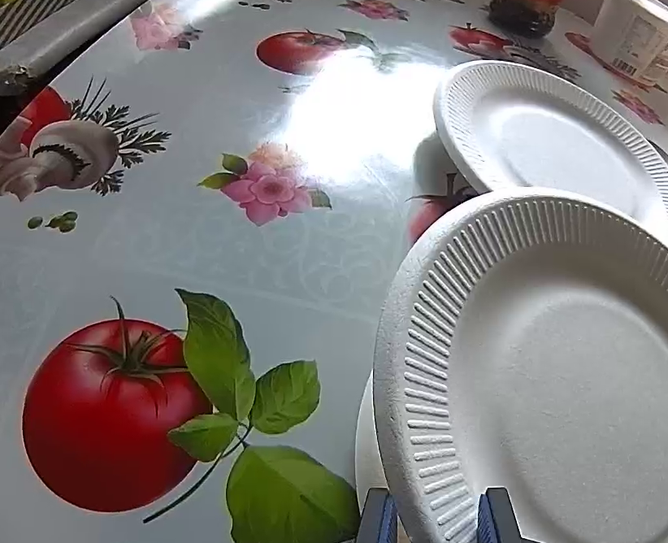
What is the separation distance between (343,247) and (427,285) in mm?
68

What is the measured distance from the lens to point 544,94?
30.2 centimetres

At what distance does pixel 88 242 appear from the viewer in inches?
7.51

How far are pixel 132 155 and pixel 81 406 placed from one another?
12.7 centimetres

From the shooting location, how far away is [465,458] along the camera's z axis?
0.408 feet

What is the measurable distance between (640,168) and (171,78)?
0.298m

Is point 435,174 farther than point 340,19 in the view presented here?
No

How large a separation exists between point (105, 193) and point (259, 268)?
8.6cm

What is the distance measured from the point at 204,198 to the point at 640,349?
0.626 feet

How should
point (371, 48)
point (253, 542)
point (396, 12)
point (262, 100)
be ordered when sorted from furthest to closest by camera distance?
point (396, 12), point (371, 48), point (262, 100), point (253, 542)

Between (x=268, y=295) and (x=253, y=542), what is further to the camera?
(x=268, y=295)

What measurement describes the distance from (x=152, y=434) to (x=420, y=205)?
0.495 ft

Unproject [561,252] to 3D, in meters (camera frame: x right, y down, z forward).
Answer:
(0.083, -0.009, 0.172)

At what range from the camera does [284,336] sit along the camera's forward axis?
0.572 ft

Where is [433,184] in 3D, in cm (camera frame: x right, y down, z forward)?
(4.7, -4.4, 23.9)

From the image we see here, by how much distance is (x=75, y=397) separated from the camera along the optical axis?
0.489 ft

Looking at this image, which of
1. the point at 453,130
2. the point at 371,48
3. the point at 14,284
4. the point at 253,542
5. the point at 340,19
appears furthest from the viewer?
the point at 340,19

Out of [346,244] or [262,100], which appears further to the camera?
[262,100]

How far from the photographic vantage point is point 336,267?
7.76 inches

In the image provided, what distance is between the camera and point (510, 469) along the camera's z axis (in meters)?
0.129

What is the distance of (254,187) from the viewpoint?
220 millimetres

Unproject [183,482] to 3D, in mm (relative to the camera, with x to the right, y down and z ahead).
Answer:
(-48, 60, 137)

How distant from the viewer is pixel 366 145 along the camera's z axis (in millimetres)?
252
